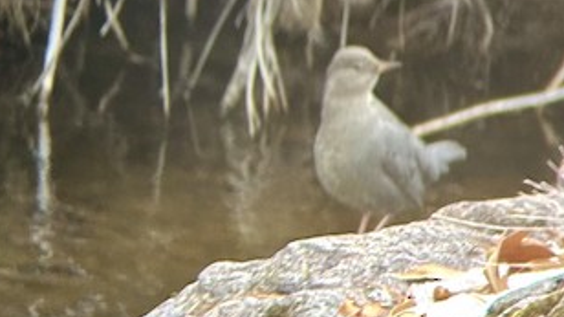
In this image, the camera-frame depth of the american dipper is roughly 1.84 m.
